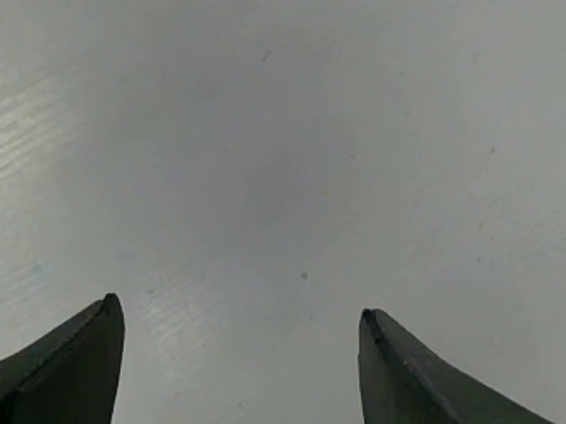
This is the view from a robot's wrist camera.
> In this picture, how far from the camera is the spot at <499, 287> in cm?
37.7 centimeters
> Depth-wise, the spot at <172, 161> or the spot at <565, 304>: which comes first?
the spot at <172, 161>
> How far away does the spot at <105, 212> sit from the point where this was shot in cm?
30.9 centimeters
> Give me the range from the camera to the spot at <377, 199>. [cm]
34.7 centimeters
